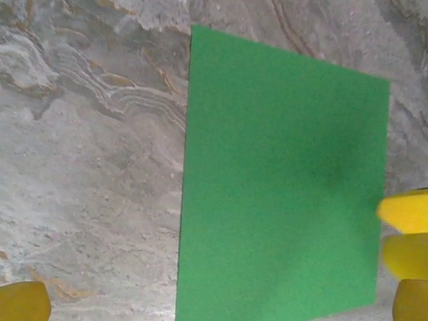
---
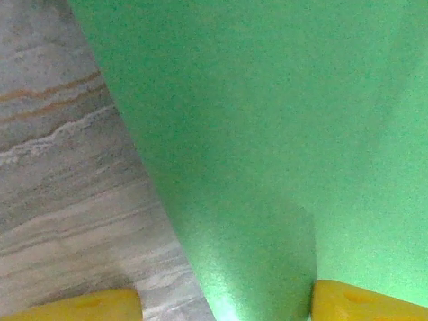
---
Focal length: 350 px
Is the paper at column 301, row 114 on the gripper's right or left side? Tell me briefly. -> My answer: right.
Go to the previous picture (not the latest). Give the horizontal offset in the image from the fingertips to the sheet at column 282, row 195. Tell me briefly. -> About 4 centimeters right.
